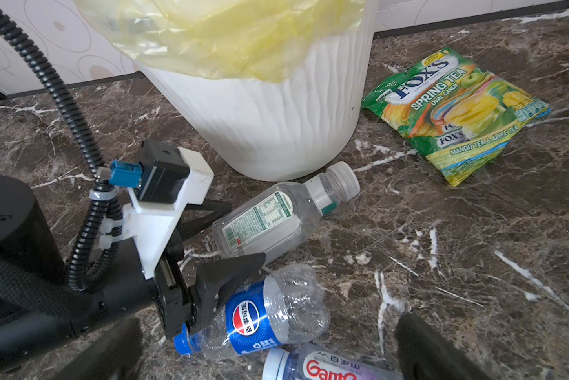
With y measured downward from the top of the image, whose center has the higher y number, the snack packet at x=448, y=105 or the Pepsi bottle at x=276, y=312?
the Pepsi bottle

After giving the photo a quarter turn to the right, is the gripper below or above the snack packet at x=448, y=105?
above

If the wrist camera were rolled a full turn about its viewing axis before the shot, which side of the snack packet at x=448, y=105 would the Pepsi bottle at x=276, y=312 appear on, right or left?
left

